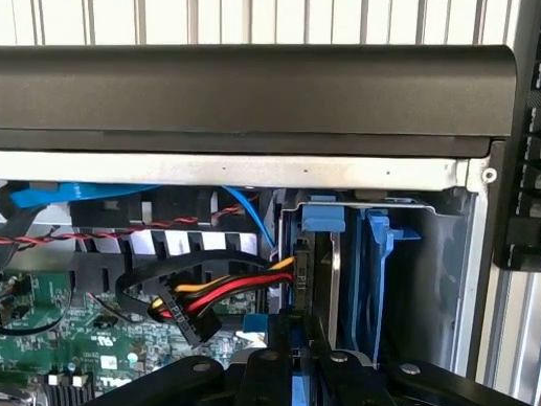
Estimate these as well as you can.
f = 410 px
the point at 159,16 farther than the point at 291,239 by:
13.4 cm
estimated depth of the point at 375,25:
29.8 cm
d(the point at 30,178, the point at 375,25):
25.0 cm
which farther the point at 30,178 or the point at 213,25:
The point at 213,25
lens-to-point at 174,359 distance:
33.0 cm
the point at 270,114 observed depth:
13.9 cm
